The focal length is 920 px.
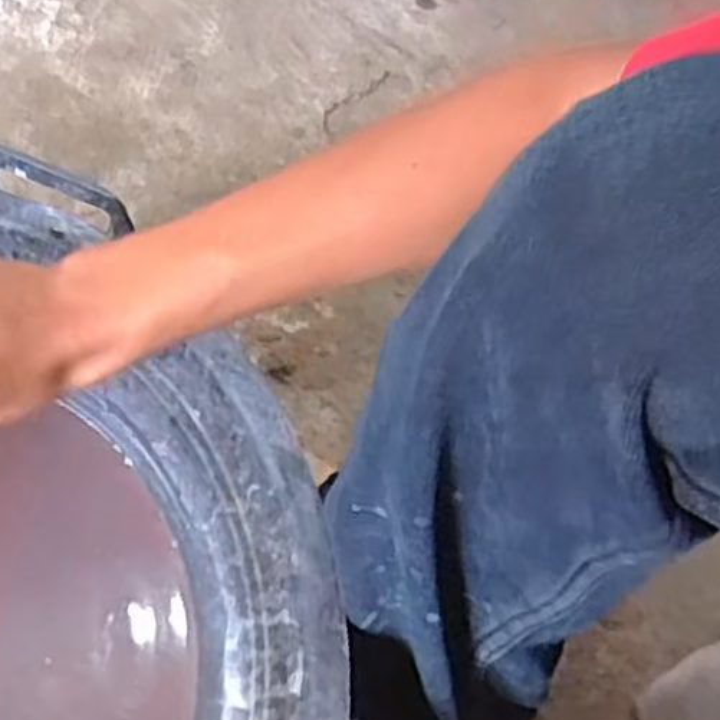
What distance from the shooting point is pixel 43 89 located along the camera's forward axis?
30.24 inches

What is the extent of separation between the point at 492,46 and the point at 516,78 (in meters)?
0.560

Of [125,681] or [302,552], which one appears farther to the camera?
[125,681]

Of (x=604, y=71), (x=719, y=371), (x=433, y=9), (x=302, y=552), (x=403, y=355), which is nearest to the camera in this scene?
(x=719, y=371)

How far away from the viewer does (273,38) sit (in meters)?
0.834

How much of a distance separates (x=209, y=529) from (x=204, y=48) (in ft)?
1.557

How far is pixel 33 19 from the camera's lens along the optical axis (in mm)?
801

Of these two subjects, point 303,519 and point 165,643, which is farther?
point 165,643

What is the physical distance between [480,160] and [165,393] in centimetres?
24.4

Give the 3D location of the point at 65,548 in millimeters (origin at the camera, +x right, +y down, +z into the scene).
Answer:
(-180, 112, 572)

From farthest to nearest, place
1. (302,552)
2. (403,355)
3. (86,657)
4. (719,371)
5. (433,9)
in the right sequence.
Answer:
(433,9)
(86,657)
(302,552)
(403,355)
(719,371)

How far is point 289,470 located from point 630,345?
286mm

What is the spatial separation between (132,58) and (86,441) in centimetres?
38.3

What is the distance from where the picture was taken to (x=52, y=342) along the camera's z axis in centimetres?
37.9

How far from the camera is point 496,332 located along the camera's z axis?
25.0cm

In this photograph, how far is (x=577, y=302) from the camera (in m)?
0.217

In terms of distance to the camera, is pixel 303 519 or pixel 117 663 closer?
pixel 303 519

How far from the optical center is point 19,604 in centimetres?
54.9

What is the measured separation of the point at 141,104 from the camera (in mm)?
778

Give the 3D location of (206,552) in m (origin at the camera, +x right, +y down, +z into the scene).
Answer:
(-0.089, 0.107, 0.547)

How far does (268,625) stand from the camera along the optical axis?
0.483 metres

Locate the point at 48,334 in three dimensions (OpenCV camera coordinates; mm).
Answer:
(-131, -11, 378)

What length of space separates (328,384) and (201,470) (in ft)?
0.629
